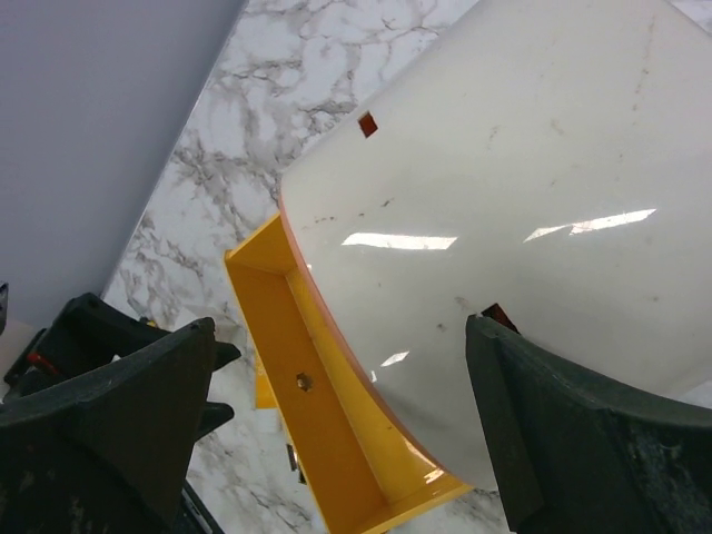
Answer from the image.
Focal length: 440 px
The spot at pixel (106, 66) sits 604 millimeters from the camera.
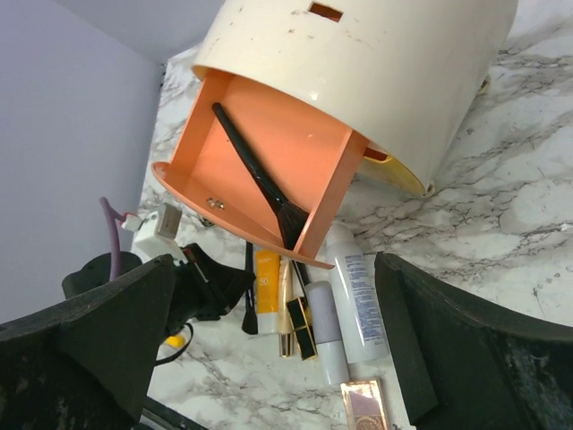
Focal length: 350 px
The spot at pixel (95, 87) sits 746 millimeters from the camera.
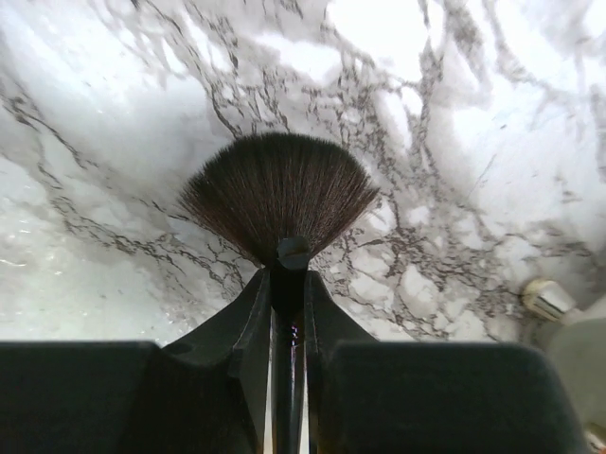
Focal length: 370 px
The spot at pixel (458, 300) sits 237 millimeters from the camera.
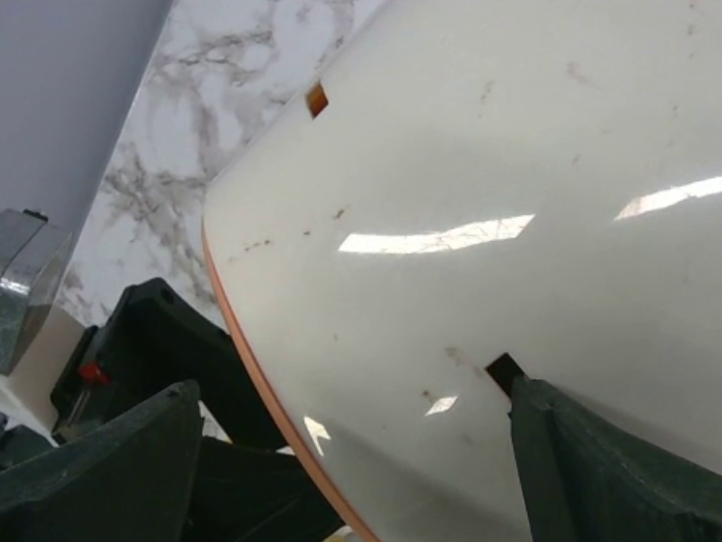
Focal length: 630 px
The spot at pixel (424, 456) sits 155 millimeters from the camera.
